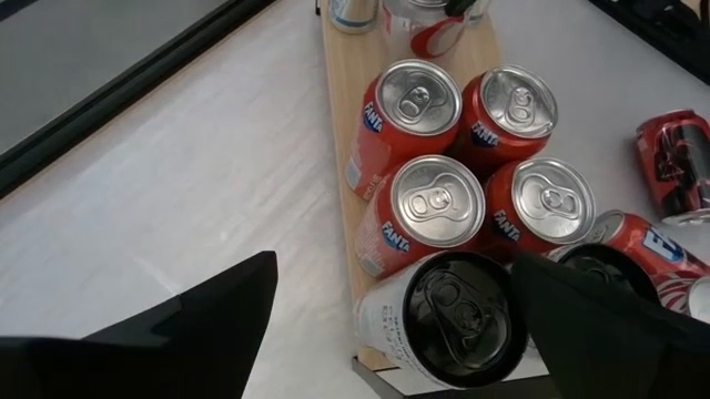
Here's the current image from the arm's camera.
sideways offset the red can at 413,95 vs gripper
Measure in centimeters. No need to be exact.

right: 2

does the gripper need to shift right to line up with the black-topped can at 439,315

yep

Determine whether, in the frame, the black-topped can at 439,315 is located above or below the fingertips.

below

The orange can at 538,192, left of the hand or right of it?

right

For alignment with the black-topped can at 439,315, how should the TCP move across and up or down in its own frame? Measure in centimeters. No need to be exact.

right: 2, then down: 4

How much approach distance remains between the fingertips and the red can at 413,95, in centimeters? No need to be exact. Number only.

13

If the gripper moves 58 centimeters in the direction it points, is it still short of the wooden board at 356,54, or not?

nope

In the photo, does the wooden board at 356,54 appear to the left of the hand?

yep

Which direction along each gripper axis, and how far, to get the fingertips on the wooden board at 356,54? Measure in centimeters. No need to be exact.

left: 1, then up: 7, then forward: 30

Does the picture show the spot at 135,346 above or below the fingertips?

below

